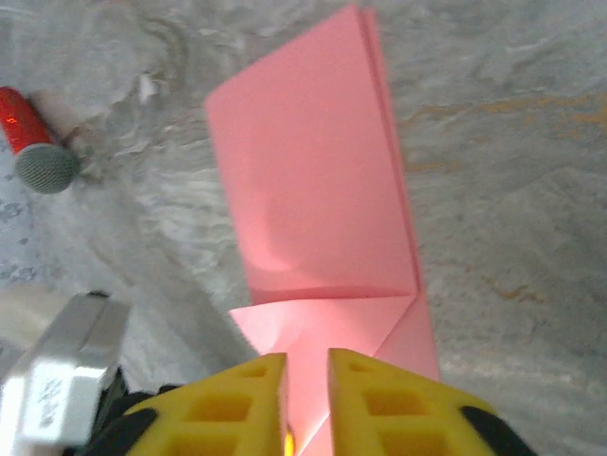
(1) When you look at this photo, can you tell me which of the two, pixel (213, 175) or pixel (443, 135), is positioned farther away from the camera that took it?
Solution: pixel (213, 175)
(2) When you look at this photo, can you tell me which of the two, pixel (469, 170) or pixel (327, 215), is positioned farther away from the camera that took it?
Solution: pixel (327, 215)
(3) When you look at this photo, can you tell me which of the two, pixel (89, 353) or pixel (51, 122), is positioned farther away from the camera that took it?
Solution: pixel (51, 122)
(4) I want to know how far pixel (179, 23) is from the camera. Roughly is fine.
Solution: 20 centimetres
